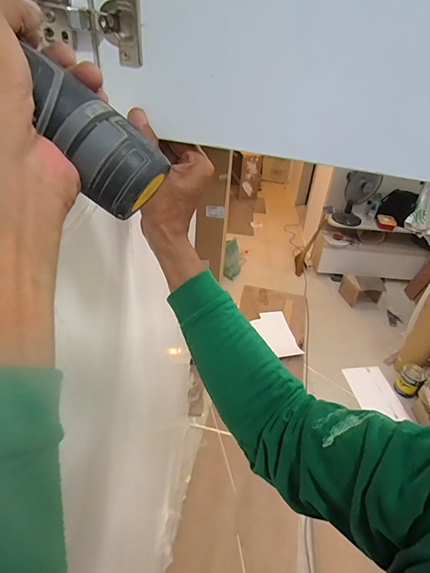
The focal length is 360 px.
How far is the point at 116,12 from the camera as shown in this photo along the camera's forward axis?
0.333 meters

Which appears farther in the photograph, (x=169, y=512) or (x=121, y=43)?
(x=169, y=512)

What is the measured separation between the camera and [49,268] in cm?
17.5

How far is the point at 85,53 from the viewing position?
0.356 meters

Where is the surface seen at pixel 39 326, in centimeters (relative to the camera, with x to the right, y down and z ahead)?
(-7.7, 1.7, 16.5)

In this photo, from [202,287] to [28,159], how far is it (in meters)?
0.262

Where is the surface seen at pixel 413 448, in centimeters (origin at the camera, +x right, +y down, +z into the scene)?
(15.5, 12.5, 27.5)

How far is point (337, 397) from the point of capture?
2612mm

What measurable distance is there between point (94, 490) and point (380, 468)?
0.332 m

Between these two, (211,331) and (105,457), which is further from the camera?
(105,457)

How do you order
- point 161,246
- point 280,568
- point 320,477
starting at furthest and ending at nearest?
1. point 280,568
2. point 161,246
3. point 320,477

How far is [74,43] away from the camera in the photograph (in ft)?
1.149

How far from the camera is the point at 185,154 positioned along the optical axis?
15.73 inches

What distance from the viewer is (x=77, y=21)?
0.327 metres

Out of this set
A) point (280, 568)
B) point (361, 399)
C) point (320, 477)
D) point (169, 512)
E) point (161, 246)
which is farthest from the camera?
point (361, 399)

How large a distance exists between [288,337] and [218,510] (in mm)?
1381

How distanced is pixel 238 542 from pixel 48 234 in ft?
6.808

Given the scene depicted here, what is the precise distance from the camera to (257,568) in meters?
1.741

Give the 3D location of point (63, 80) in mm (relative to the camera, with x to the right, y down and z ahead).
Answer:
(-78, -107, 192)

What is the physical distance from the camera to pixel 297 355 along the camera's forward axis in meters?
2.754

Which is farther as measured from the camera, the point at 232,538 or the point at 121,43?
the point at 232,538

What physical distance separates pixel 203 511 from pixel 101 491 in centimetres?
166.0

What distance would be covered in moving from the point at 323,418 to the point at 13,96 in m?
0.339
